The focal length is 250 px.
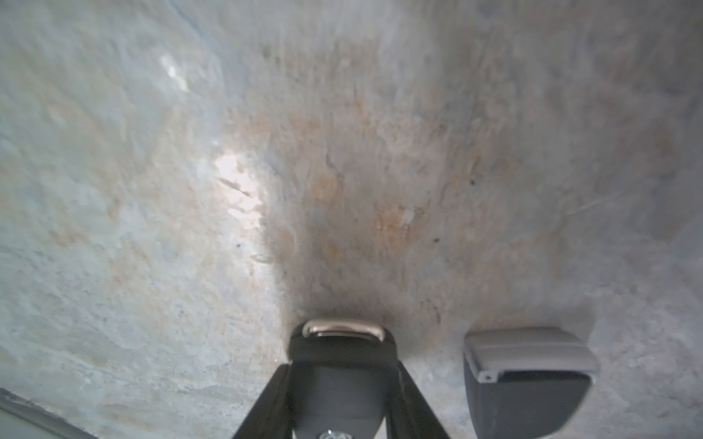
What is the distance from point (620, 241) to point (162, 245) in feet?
0.428

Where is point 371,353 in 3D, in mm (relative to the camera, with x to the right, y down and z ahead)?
(9, 36, 77)

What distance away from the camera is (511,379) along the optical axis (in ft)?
0.262

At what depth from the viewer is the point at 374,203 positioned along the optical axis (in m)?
0.063

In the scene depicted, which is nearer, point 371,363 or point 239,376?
point 371,363

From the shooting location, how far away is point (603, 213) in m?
0.066

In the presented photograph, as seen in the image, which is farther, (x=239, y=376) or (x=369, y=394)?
(x=239, y=376)

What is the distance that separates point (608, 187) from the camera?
0.062 meters

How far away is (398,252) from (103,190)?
78 mm

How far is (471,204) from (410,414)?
2.12 inches

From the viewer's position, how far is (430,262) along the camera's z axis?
73mm

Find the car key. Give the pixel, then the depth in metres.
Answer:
(342, 344), 0.079 metres

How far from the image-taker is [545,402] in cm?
8.4

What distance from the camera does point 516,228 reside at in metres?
0.068

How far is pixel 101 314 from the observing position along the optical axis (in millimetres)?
83

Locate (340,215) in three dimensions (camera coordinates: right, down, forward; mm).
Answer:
(0, -4, 65)

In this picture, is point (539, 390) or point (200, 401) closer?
point (539, 390)

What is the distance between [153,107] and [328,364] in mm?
75
